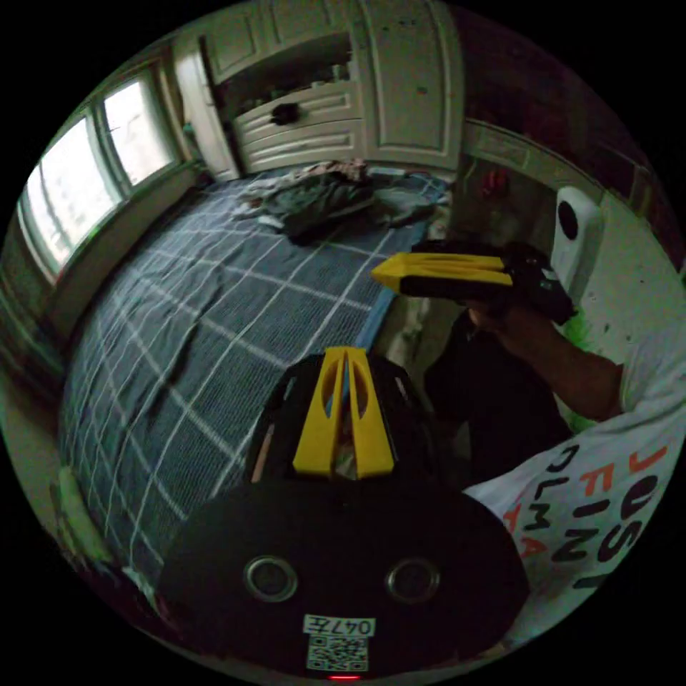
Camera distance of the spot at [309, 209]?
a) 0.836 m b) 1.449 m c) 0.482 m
a
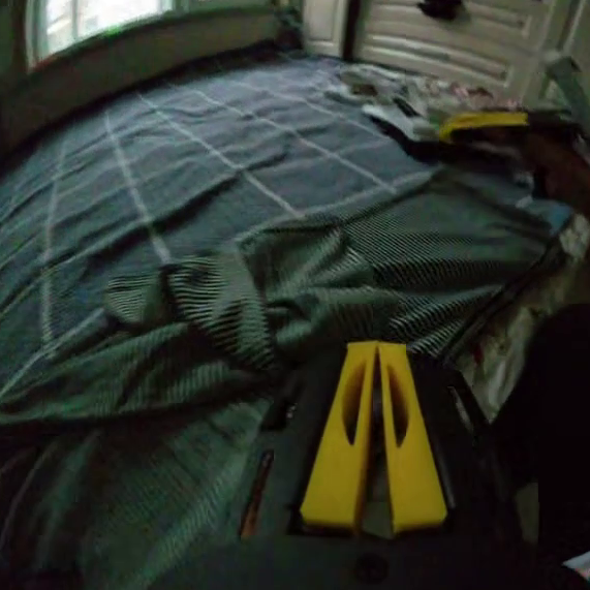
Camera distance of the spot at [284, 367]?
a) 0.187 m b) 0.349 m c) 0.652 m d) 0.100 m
b
